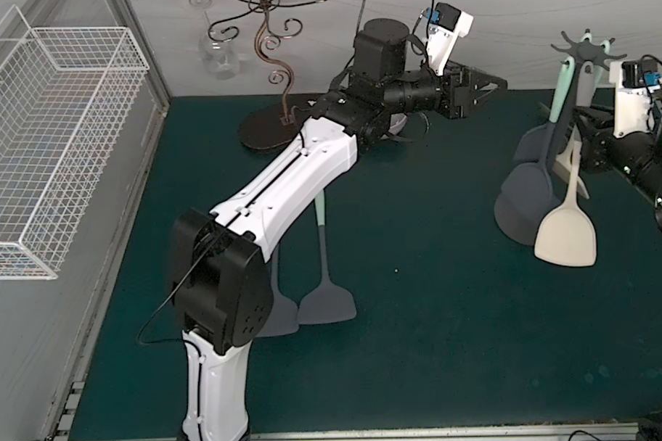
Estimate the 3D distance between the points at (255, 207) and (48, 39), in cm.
50.4
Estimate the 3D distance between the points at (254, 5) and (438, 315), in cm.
63.2
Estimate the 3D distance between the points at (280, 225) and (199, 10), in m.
0.559
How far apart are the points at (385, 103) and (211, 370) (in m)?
0.358
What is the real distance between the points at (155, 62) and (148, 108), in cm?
11.7
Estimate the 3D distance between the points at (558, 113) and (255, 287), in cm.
50.1
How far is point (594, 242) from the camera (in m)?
0.805
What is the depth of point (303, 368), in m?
0.854
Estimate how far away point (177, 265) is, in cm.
51.9
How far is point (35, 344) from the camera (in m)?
0.817
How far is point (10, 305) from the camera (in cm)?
73.5
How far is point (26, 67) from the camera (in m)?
0.763
